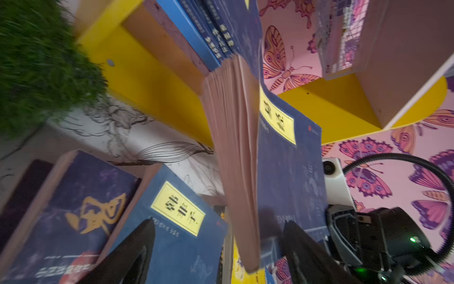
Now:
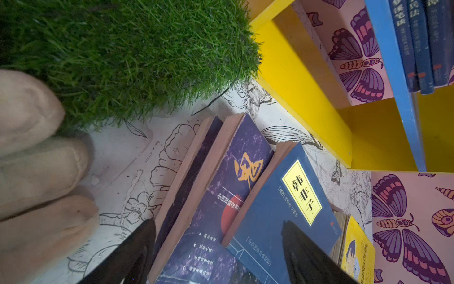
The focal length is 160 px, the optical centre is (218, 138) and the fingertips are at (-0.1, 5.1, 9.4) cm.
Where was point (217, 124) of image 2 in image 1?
[40, 169]
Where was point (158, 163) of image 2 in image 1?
out of view
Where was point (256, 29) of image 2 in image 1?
[91, 48]
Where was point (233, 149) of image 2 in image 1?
[59, 201]
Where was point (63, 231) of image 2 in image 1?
out of view
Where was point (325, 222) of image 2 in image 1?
[211, 225]
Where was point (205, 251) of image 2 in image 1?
out of view
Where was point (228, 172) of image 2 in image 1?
[56, 233]
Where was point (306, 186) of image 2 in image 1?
[182, 202]
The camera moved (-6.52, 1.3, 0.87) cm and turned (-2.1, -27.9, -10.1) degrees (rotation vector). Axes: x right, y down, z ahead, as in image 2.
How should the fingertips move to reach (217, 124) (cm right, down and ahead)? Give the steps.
Match in image 1: (40, 169)
Lens distortion: small
Without the rotation = (40, 169) rotated by (2.1, 27.9, 10.1) degrees = (158, 138)
Parallax in x = 158 - 217 = -59 px
Pixels from centre = 158 - 218 = -60 px
Depth = (focal length * move right - pixels from centre * move ahead) / parallax = (160 * (-6.52) - (-60) * 0.87) / (-59) = (-1043.2 - (-52.2)) / (-59) = -991 / (-59) = 16.8 cm
Right of the camera = (x - centre x) * depth / focal length = (217 - 218) * 16.8 / 160 = -0.1 cm
Down from the camera = (y - centre y) * depth / focal length = (124 - 138) * 16.8 / 160 = -1.5 cm
From the fingertips = (right, down, depth) - fingertips = (-0.1, -1.5, 16.8) - (-0.1, 5.1, 9.4) = (0.0, -6.6, 7.4) cm
If I closed now, would that point be between the fingertips? no
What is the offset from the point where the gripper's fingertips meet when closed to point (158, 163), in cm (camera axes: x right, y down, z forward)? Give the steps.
Match in image 1: out of view, so can't triangulate
Depth ~ 14.8 cm
Right of the camera ~ -5.5 cm
Down from the camera ~ 2.1 cm
From the fingertips = (right, down, depth) - fingertips = (-5.5, 2.1, 14.8) - (-0.1, 5.1, 9.4) = (-5.4, -3.0, 5.4) cm
If I closed now, would that point be between the fingertips? no
